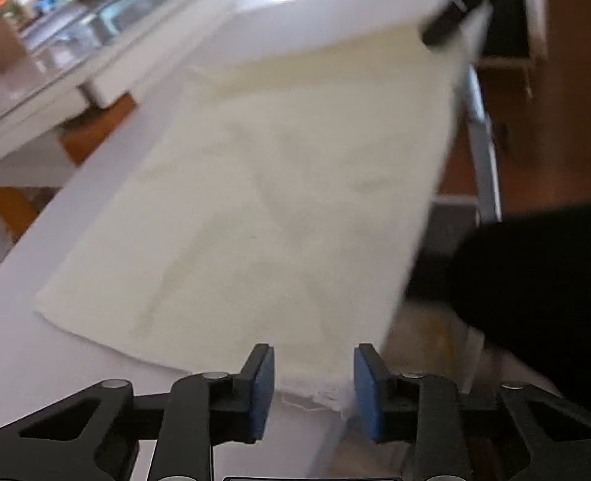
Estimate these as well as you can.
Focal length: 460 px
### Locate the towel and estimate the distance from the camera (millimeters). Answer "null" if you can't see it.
(262, 218), 267 mm

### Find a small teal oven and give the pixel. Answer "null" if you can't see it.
null

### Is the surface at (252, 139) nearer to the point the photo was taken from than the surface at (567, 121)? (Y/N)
Y

